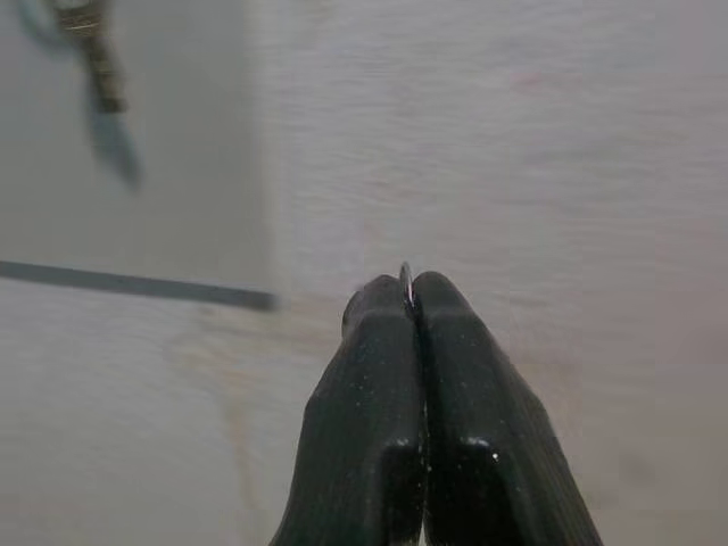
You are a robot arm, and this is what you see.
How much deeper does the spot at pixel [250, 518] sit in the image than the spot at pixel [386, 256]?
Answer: 3.0 inches.
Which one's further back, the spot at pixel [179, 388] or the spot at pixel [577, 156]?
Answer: The spot at pixel [179, 388].
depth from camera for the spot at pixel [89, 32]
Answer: 5.5 inches.
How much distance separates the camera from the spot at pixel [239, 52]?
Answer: 5.4 inches.
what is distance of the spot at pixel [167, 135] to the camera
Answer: 5.9 inches.
